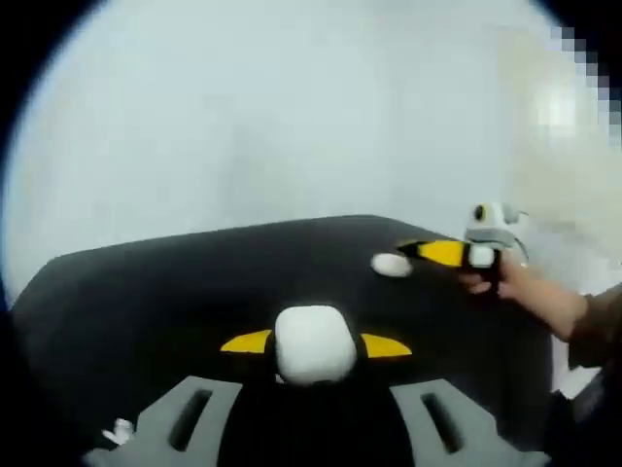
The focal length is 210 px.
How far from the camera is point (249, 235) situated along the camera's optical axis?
0.461 m

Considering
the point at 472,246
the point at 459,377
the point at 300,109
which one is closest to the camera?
the point at 459,377

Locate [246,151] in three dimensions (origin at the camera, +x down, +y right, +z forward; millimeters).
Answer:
(-231, -186, 481)

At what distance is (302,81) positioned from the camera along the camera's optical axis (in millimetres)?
486

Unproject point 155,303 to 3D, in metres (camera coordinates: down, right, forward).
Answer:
(0.079, -0.201, 0.187)

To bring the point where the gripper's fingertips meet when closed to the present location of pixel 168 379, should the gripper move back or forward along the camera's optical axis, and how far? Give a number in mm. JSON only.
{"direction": "back", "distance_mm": 22}

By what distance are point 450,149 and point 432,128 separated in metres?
0.100

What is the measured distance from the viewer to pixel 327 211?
69.7 cm

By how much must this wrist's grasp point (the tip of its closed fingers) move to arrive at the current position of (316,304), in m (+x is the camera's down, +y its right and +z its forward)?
(0.026, 0.001, 0.112)

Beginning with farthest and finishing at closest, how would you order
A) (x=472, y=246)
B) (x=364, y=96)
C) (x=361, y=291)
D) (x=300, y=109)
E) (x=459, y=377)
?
1. (x=364, y=96)
2. (x=300, y=109)
3. (x=361, y=291)
4. (x=472, y=246)
5. (x=459, y=377)

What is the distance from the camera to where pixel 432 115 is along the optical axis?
550mm

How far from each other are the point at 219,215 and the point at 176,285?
296mm

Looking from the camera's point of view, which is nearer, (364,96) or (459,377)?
(459,377)

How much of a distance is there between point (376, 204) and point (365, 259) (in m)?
0.510

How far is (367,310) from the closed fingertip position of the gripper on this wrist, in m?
0.127

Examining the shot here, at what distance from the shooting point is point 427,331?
0.189 m

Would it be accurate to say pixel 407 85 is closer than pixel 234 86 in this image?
No

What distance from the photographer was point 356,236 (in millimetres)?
505

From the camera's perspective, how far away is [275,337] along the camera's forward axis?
104 millimetres

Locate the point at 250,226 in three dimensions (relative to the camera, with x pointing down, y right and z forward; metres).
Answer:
(-0.036, -0.182, 0.537)

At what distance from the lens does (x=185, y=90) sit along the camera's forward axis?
325 mm

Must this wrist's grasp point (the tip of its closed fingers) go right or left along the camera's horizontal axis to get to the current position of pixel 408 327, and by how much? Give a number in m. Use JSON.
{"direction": "right", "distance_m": 0.104}

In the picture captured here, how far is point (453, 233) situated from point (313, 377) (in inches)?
27.34

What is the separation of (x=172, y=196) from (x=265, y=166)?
0.863 feet

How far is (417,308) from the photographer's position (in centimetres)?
23.0

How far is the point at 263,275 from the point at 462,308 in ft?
0.957

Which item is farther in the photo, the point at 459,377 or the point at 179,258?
the point at 179,258
